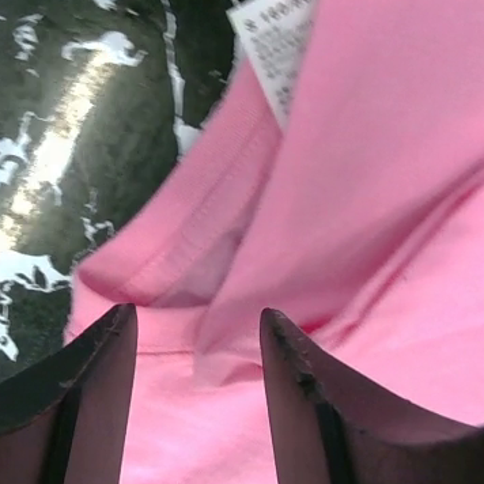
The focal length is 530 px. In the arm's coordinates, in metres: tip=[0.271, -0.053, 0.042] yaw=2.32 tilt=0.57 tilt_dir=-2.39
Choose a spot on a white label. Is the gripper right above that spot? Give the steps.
White label: pixel (271, 23)
Spot straight below the gripper: (198, 287)
Gap right in the image ≈ 0.020 m
Gap up in the image ≈ 0.082 m
Image right, in the arm's axes = (cos(yaw), sin(yaw)) = (cos(2.32), sin(2.32)) = (-0.681, 0.732)
Image up, in the arm's axes = (-sin(yaw), cos(yaw)) = (-0.732, -0.681)
Move = gap right * image right + gap up * image up = 0.020 * (-0.681, 0.732) + 0.082 * (-0.732, -0.681) = (-0.074, -0.041) m
Target = tip + move = (0.271, -0.053) + (-0.074, -0.041) = (0.197, -0.094) m
Length of the move = sqrt((-0.074)^2 + (-0.041)^2) = 0.085 m
Lined up (within 0.02 m)? 0.085 >= 0.02, so no
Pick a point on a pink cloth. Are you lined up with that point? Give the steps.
Pink cloth: pixel (437, 218)
Spot straight below the gripper: (198, 287)
Gap right in the image ≈ 0.075 m
Gap up in the image ≈ 0.026 m
Image right, in the arm's axes = (cos(yaw), sin(yaw)) = (cos(2.32), sin(2.32)) = (-0.681, 0.732)
Image up, in the arm's axes = (-sin(yaw), cos(yaw)) = (-0.732, -0.681)
Move = gap right * image right + gap up * image up = 0.075 * (-0.681, 0.732) + 0.026 * (-0.732, -0.681) = (-0.070, 0.037) m
Target = tip + move = (0.271, -0.053) + (-0.070, 0.037) = (0.201, -0.016) m
Length of the move = sqrt((-0.070)^2 + 0.037^2) = 0.079 m
Lined up (within 0.02 m)? 0.079 >= 0.02, so no
